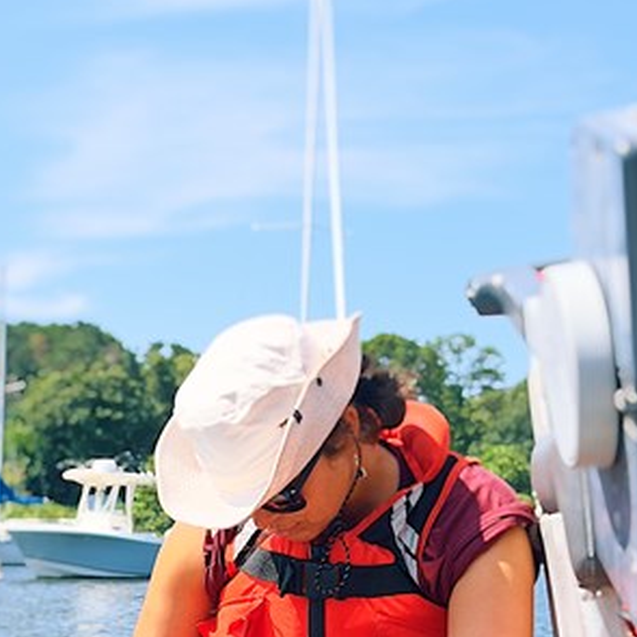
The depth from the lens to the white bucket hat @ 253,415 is 9.3 feet.
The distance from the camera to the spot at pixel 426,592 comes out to 9.9 feet.
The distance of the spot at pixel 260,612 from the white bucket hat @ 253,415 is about 1.2 feet.
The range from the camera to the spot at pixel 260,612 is 10.2 feet.
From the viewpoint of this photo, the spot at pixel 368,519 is 10.0 feet away.
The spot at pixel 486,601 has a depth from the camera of 9.3 feet.
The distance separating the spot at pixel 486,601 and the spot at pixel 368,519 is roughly 0.9 feet.
